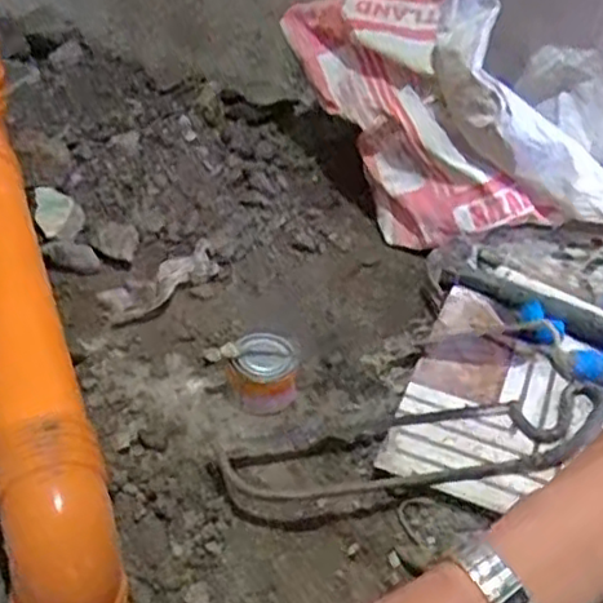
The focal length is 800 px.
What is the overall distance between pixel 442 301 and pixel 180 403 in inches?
12.68

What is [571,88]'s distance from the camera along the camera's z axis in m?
1.079

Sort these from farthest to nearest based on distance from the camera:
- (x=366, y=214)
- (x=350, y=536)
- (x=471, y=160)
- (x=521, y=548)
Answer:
(x=366, y=214) → (x=471, y=160) → (x=350, y=536) → (x=521, y=548)

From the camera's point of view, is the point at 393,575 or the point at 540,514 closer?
the point at 540,514

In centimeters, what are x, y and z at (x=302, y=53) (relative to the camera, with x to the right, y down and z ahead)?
(0.2, -33.8, 108.7)

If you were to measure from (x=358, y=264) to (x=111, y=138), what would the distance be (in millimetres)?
384

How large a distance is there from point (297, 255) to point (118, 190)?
0.247 meters

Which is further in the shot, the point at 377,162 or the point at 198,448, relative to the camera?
the point at 377,162

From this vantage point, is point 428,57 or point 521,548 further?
point 428,57

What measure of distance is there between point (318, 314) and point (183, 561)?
0.334m

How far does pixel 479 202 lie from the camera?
0.985 m

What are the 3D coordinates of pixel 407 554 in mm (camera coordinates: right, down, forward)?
(93, 222, 697)

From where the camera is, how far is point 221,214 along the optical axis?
3.403 ft

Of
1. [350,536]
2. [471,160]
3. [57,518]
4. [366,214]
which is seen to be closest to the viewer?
[57,518]

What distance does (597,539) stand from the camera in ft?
1.294

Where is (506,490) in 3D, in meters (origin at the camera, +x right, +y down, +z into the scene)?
(0.186, 0.171, 0.718)

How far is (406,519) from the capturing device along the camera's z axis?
2.354 ft

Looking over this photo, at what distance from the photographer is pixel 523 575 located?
1.273 ft

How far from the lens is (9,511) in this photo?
60.7 centimetres

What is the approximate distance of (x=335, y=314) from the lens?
0.922 meters

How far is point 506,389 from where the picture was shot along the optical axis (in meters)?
0.811

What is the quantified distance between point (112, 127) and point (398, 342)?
526 millimetres

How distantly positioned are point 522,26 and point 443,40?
17.2 centimetres
